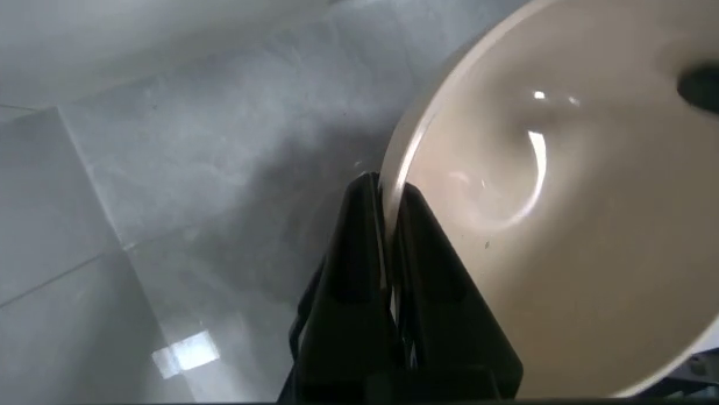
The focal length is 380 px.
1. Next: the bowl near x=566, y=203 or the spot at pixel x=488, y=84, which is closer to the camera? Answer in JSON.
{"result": "spot at pixel x=488, y=84"}
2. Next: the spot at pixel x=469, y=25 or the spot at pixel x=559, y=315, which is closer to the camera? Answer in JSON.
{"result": "spot at pixel x=559, y=315"}
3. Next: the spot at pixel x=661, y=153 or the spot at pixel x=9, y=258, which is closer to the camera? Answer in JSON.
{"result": "spot at pixel x=661, y=153"}
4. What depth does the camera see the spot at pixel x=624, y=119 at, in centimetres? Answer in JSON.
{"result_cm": 17}
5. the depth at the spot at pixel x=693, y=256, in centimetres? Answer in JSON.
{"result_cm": 16}
